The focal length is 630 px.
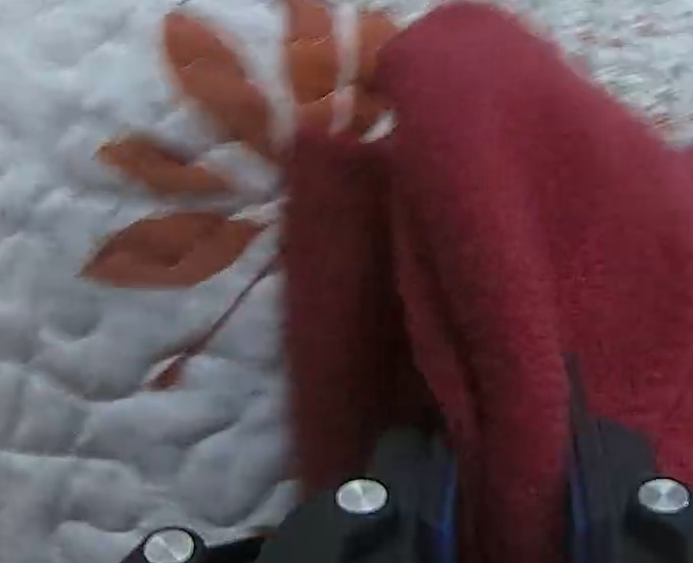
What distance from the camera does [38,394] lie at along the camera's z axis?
13.0 centimetres

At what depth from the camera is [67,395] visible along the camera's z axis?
0.134 m

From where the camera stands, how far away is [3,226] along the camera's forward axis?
0.136 meters

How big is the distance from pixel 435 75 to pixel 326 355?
76 mm

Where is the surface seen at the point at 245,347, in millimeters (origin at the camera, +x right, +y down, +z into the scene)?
(-26, 17, 158)

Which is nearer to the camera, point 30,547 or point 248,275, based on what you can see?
point 30,547

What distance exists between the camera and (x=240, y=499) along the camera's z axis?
0.470ft

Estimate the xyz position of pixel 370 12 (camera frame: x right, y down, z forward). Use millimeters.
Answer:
(6, -101, 224)

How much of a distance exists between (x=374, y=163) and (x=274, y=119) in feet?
0.111

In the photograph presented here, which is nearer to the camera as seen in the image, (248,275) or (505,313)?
(505,313)

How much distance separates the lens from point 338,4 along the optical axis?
8.54 inches

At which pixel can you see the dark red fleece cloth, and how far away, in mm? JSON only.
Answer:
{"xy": [609, 251], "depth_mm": 132}

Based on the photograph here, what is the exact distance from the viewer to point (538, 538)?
3.25 inches

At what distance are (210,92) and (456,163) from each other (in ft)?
0.312

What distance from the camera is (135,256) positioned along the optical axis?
0.151 m

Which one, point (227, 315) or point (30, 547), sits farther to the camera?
point (227, 315)

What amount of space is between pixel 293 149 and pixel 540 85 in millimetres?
78

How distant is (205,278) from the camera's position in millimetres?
159
